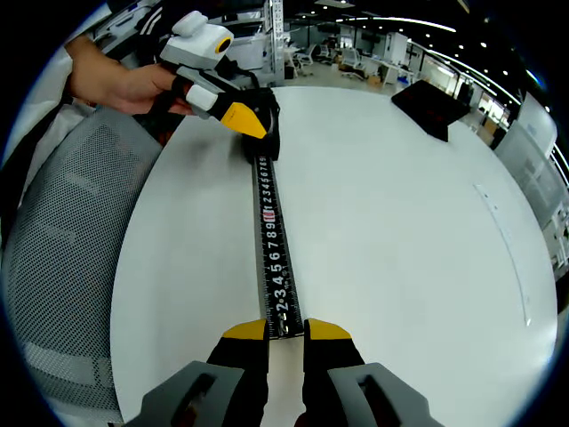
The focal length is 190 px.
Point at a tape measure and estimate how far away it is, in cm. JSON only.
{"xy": [276, 267], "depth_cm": 13.9}
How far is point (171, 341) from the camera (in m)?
0.11
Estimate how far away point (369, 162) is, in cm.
23.5
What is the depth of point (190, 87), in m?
0.14
